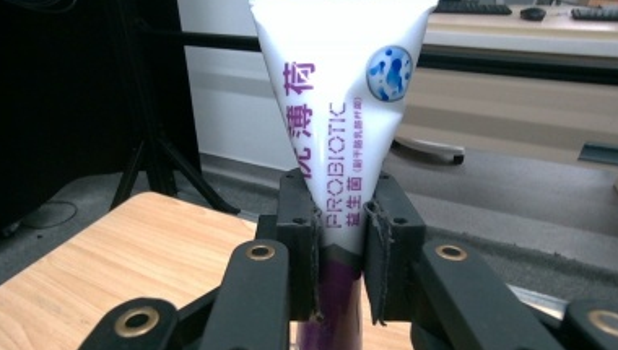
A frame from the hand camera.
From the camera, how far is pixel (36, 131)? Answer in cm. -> 119.6 centimetres
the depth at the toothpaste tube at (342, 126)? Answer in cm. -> 8.0 centimetres
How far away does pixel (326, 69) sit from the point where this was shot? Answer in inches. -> 3.0 inches
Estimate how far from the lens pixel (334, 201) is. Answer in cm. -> 8.5 centimetres
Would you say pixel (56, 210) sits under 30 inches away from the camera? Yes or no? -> No
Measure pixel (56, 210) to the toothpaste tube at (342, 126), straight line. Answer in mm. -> 1721 millimetres
